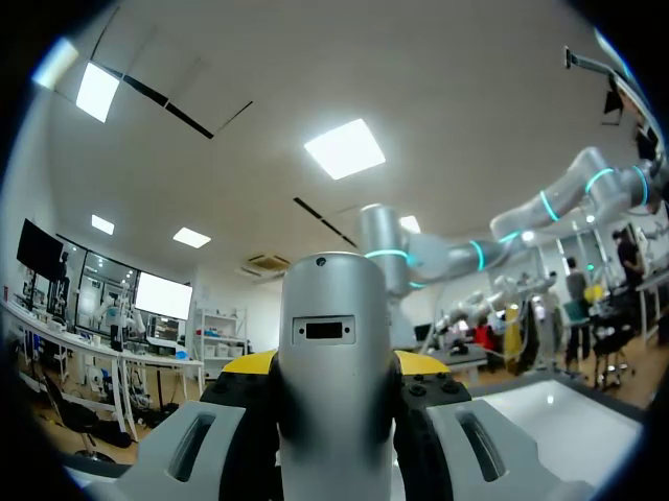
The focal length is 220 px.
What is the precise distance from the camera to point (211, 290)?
14.435 feet

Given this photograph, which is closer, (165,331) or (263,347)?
(165,331)

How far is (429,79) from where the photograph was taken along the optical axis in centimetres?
121.4

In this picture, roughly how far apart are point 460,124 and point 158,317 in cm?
341.6

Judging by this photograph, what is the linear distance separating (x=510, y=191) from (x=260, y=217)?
12.034 ft

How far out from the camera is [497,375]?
2618 mm

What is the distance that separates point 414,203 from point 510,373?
3.19m

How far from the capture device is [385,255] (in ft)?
1.33

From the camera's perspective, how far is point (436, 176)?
2.33 meters

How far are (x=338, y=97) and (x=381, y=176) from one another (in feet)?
3.65

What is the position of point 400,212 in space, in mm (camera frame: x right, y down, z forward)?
(873, -658, 3038)

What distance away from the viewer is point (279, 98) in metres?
1.37

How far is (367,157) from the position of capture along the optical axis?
199.2cm

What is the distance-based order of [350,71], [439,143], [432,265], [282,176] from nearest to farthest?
[432,265] → [350,71] → [439,143] → [282,176]

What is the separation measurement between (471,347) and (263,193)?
284.4 centimetres

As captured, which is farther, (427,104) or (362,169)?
(362,169)

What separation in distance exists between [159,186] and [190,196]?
47.5 cm

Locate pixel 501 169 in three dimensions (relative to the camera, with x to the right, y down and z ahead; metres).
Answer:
(2.024, -1.116, 2.067)

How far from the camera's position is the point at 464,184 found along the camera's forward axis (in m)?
2.40

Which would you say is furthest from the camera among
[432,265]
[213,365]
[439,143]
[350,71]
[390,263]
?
[213,365]

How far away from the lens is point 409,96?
4.576ft

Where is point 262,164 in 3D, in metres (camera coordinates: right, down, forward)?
(-0.791, -0.970, 2.040)

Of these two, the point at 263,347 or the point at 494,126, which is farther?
the point at 263,347
